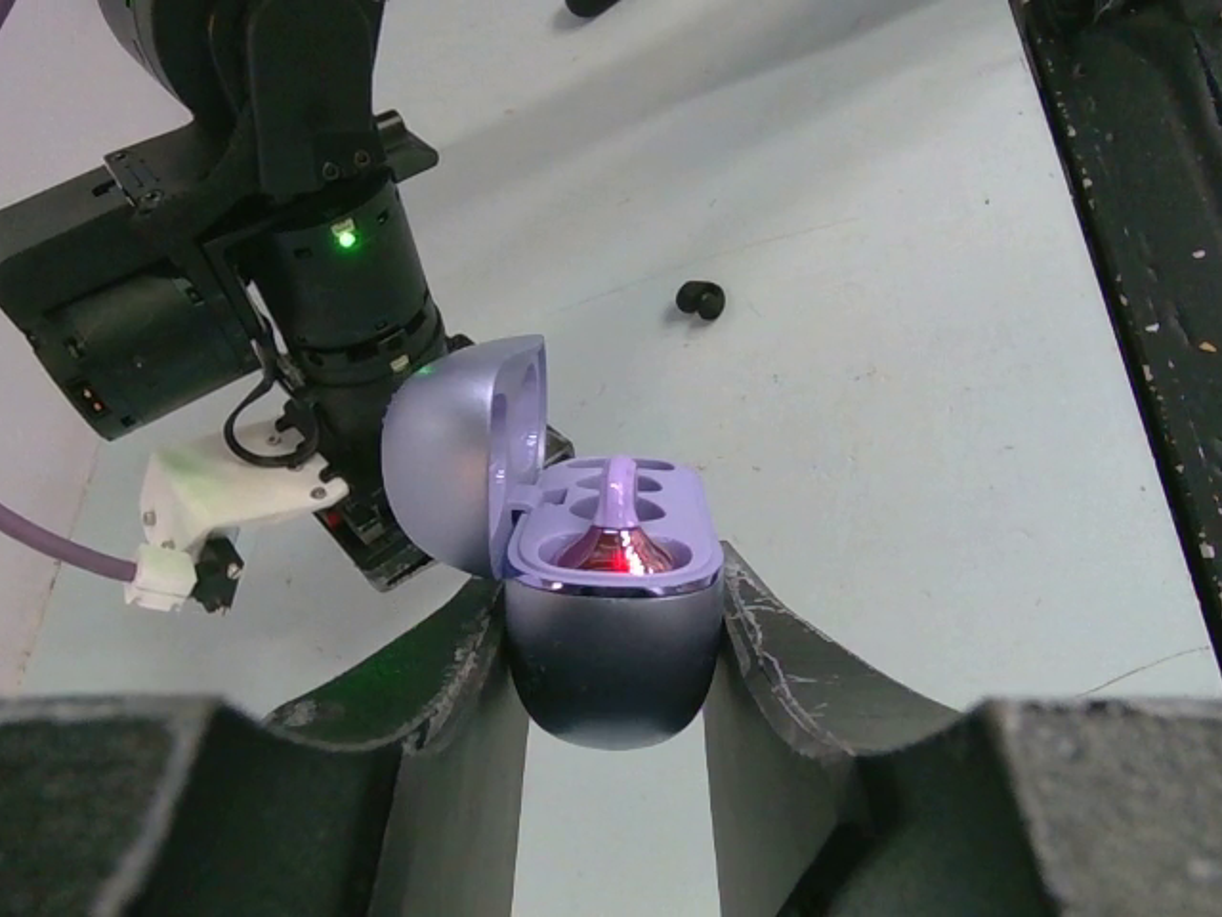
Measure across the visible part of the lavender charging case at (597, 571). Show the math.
True span ≈ 5.5 cm
Edge pixels: (449, 356), (695, 713)
Span in pixels = √((695 − 449)² + (713 − 356)²) = 434 px
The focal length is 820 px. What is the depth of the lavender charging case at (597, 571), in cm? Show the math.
Depth = focal length × true span ÷ span in pixels = 820 × 5.5 ÷ 434 = 10.4 cm
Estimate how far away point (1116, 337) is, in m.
0.342
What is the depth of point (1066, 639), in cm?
30.1
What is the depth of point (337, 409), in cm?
29.8
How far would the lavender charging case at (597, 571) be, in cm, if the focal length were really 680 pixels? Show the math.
Depth = focal length × true span ÷ span in pixels = 680 × 5.5 ÷ 434 = 8.6 cm
